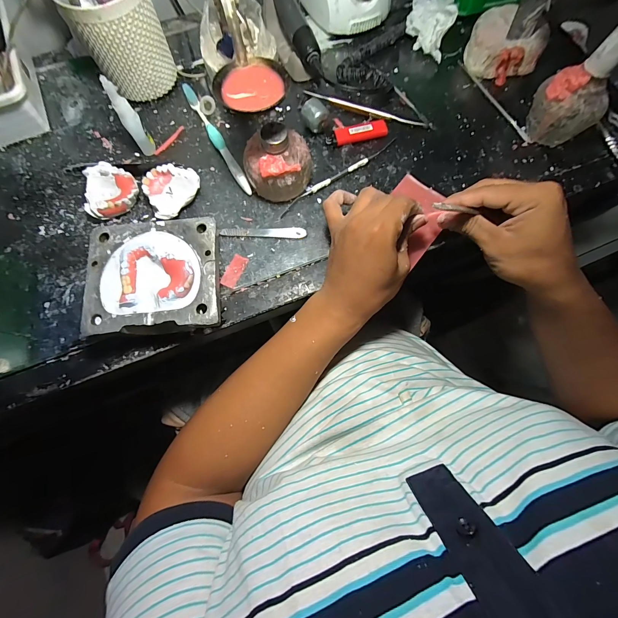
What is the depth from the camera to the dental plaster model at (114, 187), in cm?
36.1
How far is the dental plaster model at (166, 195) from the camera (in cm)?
36.3
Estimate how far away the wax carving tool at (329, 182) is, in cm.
38.0
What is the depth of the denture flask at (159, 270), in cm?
31.9
